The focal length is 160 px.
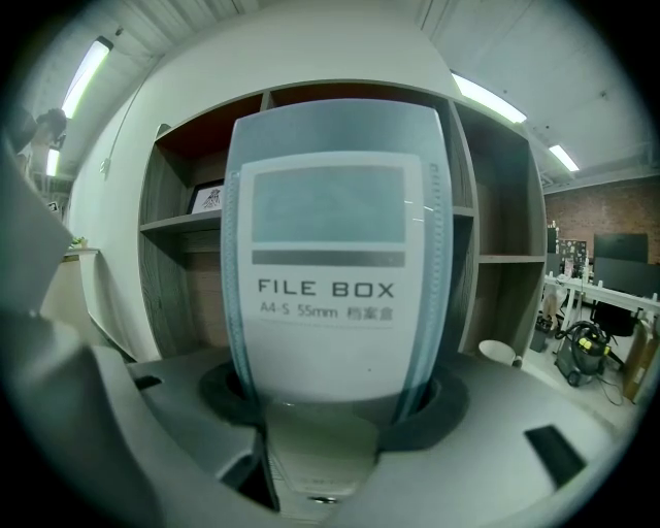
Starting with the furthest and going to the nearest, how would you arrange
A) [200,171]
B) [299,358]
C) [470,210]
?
[200,171], [470,210], [299,358]

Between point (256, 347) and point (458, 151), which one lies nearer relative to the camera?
point (256, 347)

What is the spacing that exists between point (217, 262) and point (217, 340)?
218 mm

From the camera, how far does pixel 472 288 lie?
0.18 meters

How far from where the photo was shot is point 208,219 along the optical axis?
7.47 inches

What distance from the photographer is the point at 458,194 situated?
0.19 meters

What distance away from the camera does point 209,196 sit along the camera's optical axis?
0.960ft

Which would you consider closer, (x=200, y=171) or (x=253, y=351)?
(x=253, y=351)

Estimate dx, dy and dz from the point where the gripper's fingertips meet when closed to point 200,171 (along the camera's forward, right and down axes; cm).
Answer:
(19.9, -33.6, -29.2)

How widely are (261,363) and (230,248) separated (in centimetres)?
4.9

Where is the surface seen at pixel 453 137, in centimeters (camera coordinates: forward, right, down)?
(17.1, 19.9, -20.2)

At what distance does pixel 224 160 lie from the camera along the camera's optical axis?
303mm

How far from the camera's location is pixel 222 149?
29.4cm

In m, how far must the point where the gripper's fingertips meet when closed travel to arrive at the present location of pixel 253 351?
0.06

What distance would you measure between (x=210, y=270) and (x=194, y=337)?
0.22 meters

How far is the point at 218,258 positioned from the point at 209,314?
15.3 centimetres

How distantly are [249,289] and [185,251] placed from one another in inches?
17.37

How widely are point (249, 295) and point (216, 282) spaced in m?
0.37

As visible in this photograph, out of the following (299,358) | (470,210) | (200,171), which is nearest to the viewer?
(299,358)

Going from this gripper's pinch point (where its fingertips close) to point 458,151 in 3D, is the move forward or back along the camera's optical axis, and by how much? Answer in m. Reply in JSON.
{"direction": "forward", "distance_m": 0.063}

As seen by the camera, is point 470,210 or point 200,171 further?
point 200,171

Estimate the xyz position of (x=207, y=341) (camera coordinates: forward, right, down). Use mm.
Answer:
(343, -345, 226)

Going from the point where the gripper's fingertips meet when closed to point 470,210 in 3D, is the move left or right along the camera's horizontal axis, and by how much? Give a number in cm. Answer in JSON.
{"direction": "right", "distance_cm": 20.0}

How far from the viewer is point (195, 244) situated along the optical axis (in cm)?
31.7

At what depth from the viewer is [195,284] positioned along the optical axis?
327 mm

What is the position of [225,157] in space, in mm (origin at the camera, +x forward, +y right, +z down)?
(302, -263, -263)

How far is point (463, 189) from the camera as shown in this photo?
0.588 ft
